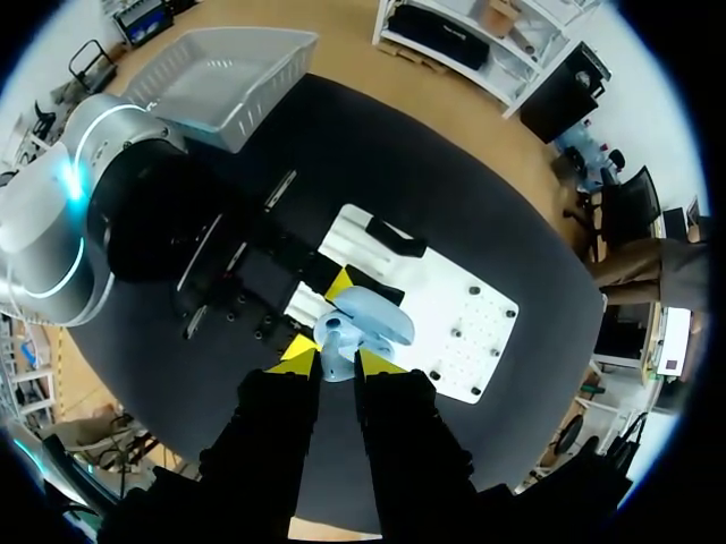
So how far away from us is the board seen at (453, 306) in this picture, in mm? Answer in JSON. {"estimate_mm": 280}
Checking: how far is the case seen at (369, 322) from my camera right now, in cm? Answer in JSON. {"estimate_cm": 12.3}
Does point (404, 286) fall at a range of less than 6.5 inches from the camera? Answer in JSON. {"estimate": false}
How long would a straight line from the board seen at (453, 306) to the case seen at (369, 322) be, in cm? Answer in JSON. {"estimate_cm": 20.0}
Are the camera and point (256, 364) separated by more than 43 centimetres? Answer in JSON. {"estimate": false}
